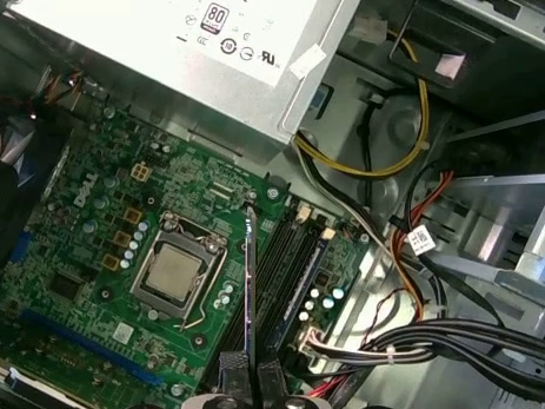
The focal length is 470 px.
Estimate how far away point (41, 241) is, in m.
0.336
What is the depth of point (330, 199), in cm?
33.6
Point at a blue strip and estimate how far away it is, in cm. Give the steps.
Pixel: (30, 315)
Edges: (23, 311), (161, 383)
Size in the image = √((161 − 23)² + (383 − 311)²) = 156 px
Actual size ≈ 11.0 cm
Distance = focal length × actual size ÷ size in the image = 470 × 11.0 ÷ 156 = 33.1 cm
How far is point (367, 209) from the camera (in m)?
0.335
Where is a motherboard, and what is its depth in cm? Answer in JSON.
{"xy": [113, 308], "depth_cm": 33.5}
